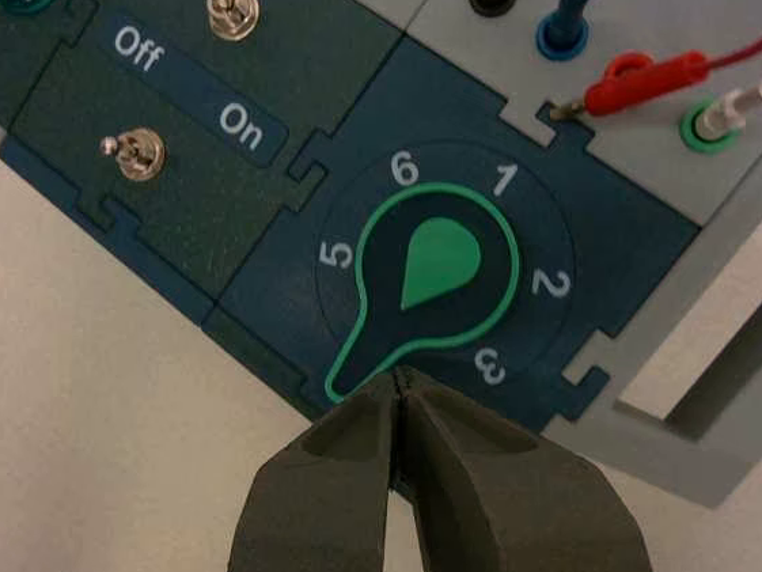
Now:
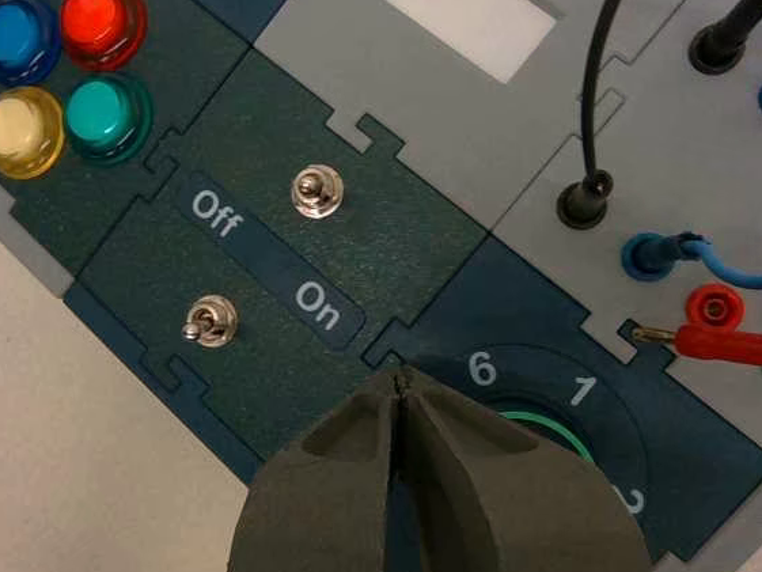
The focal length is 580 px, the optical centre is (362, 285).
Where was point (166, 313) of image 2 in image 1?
[95, 153]
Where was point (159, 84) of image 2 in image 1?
out of view
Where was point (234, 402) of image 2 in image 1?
[166, 233]
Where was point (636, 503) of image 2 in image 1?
[562, 286]
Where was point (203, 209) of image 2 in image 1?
[125, 46]
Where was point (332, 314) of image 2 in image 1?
[255, 133]
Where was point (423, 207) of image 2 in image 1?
[337, 15]
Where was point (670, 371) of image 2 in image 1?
[590, 149]
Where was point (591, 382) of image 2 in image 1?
[513, 170]
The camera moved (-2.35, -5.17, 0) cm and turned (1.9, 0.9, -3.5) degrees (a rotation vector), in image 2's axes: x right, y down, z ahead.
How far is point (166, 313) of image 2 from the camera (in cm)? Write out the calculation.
In image 1: (95, 153)
Lens distortion: small
With the camera's turn undone = (95, 153) rotated by (-1.9, -0.9, 3.5) degrees = (94, 156)
Shift in y = 156 − 313 = -157 px
Pixels from centre = 156 − 285 = -129 px
Depth = (focal length × move down − pixels from centre × move ahead) / shift = (580 × (-5.17) − (-129) × 0) / (-157) = (-2998.6 − 0) / (-157) = -2998.6 / (-157) = 19.1 cm
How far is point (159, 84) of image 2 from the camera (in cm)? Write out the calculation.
In image 1: out of view, so can't triangulate
Depth by eye ≈ 19.3 cm
